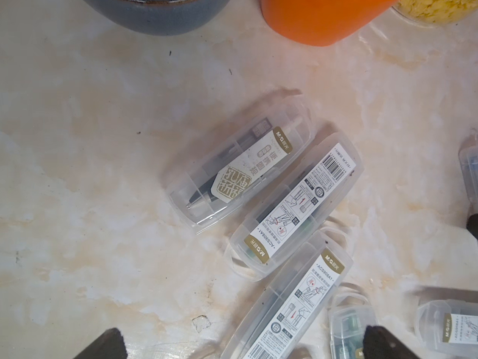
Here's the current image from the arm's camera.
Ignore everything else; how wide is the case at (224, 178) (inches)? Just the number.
1.8
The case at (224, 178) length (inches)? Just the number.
5.1
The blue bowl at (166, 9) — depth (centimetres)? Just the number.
14.5
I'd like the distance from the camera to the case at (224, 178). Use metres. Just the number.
0.193
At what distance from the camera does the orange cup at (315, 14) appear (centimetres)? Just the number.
17.9
